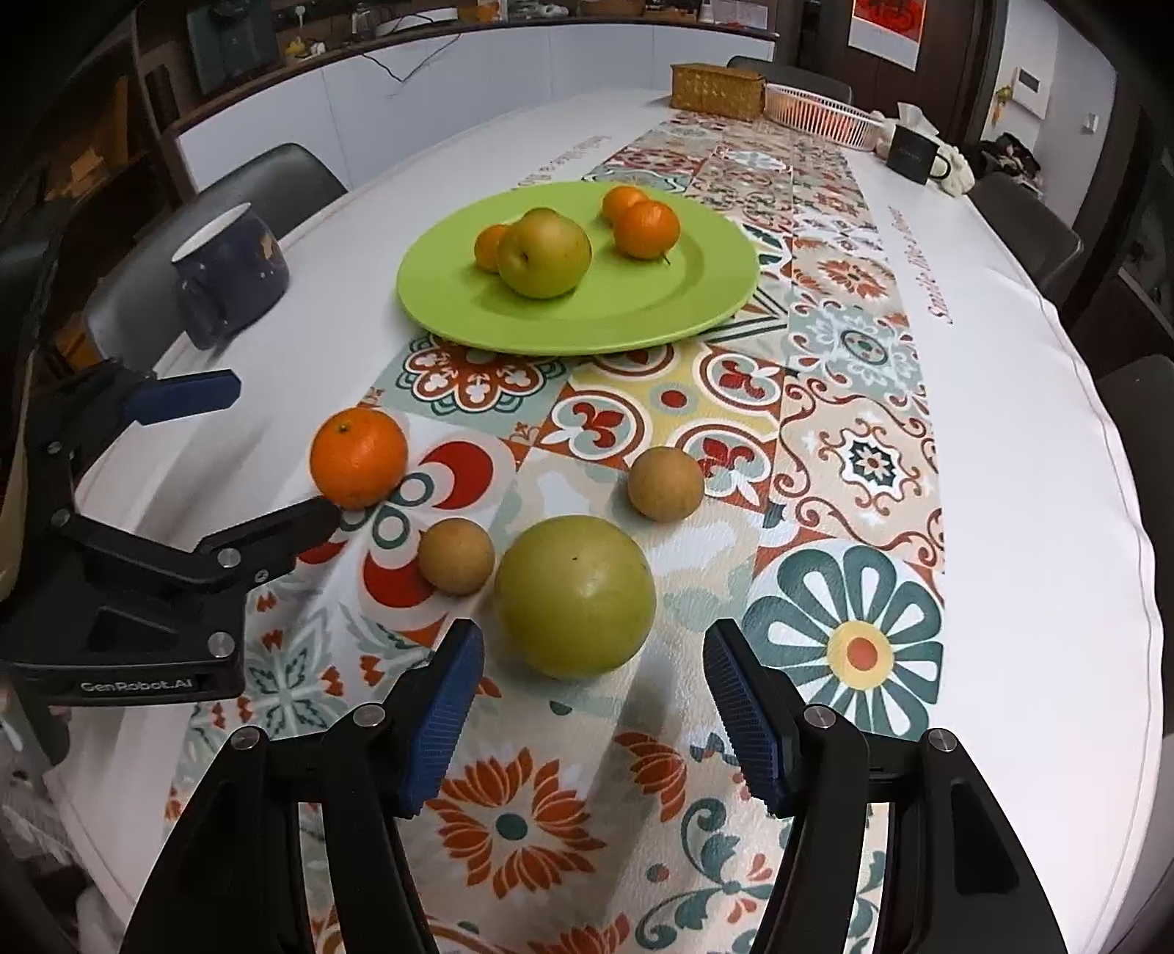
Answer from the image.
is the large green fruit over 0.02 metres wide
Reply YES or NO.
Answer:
YES
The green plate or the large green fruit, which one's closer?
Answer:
The large green fruit
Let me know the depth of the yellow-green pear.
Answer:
0.198 metres
